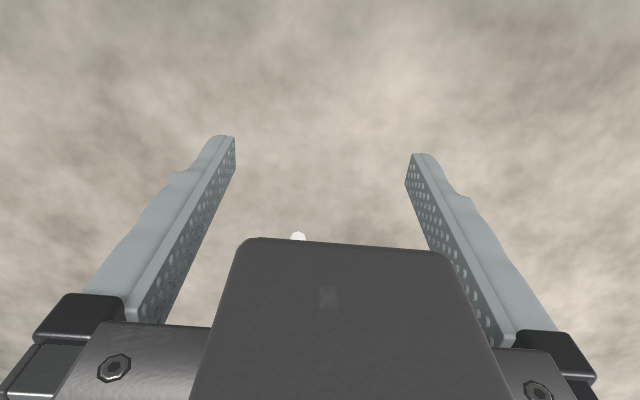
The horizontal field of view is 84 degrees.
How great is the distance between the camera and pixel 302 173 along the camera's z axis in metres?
0.740

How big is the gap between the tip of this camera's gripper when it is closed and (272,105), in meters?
0.531

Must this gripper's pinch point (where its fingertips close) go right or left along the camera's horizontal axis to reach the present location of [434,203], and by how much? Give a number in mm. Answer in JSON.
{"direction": "right", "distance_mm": 41}

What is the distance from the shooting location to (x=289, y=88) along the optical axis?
2.131ft

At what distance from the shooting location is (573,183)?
744mm

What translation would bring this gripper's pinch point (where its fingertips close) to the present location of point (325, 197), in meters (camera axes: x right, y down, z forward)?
(0.011, 0.013, 0.602)

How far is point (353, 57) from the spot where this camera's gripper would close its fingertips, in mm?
511

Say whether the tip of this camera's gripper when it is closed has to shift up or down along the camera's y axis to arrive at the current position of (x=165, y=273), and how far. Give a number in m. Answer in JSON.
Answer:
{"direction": "down", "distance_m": 0.037}

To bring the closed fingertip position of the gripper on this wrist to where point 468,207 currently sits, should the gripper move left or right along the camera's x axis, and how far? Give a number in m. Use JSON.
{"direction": "right", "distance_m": 0.051}

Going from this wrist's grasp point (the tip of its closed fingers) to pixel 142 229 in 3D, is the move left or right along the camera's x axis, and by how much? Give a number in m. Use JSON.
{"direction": "left", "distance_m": 0.051}

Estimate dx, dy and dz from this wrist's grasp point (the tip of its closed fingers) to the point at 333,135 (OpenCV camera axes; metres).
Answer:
(0.025, -0.108, 0.528)

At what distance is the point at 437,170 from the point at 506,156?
2.151 feet

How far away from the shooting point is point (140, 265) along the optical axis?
87 mm

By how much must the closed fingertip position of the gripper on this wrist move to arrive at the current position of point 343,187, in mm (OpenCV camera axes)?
(49, -8, 589)

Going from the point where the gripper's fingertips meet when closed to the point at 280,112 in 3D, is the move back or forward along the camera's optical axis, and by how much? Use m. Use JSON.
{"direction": "forward", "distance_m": 0.505}

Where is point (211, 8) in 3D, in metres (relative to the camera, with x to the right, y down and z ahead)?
(-0.178, -0.314, 0.584)

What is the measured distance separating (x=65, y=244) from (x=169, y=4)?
2.025ft

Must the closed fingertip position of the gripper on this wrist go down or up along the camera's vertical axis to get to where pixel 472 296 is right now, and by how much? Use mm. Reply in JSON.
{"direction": "down", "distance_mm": 44}

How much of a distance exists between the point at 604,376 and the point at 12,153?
1.669 metres

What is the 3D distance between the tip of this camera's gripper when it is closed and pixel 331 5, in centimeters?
50.8
